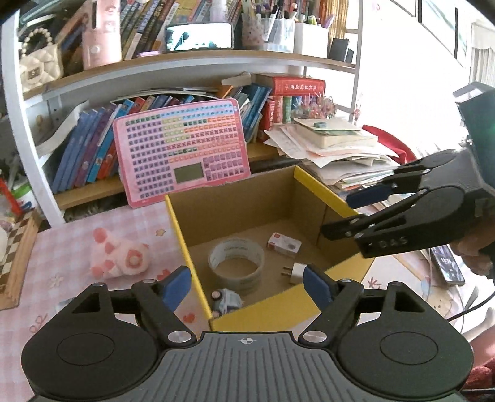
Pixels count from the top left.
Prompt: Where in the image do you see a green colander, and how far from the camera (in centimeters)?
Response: This photo doesn't show any green colander.

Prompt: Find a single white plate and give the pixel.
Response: The camera can't see the single white plate from here.

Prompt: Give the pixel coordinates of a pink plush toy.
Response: 119,257

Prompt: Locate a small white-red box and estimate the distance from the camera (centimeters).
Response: 284,243, 39.6 cm

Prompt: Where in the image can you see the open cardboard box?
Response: 318,191

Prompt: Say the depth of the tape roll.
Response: Looks like 37.6 cm.

